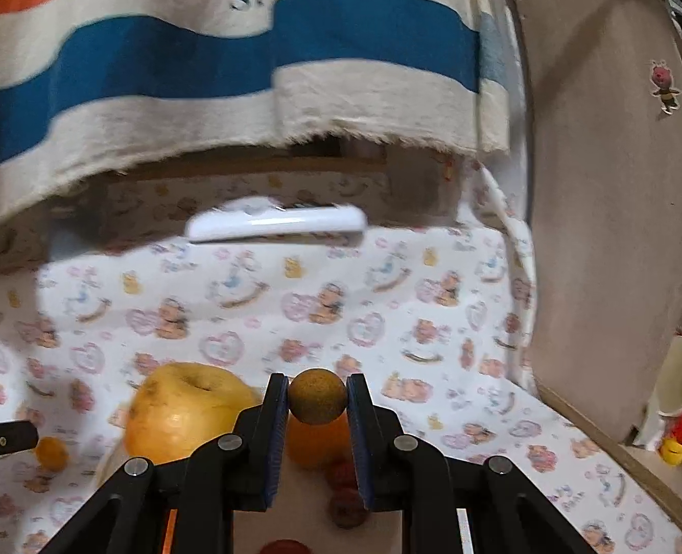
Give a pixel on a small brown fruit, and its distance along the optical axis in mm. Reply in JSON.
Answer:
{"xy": [319, 397], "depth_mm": 111}

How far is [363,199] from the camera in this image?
0.367 metres

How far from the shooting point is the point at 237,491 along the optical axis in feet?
0.201

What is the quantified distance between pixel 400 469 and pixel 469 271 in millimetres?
278

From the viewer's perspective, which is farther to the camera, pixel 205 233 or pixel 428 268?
pixel 428 268

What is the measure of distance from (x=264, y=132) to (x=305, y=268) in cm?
12.8

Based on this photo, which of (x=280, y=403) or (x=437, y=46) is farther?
(x=437, y=46)

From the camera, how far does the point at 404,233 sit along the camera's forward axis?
0.277 metres

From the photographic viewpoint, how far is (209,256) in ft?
0.735

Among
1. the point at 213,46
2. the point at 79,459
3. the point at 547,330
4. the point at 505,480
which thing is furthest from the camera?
the point at 547,330

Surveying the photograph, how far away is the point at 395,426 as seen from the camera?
86 millimetres

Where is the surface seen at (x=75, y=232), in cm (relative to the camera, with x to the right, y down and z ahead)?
(-22.6, -4.4, 19.7)

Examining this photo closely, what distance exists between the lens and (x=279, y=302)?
25.3 centimetres

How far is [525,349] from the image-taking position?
30.1 cm

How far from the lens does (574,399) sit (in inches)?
9.78

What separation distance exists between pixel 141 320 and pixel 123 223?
13.4 cm

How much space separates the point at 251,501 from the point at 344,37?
232 millimetres

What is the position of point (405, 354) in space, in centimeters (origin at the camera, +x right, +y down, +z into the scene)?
(6.4, 7.5, 29.7)
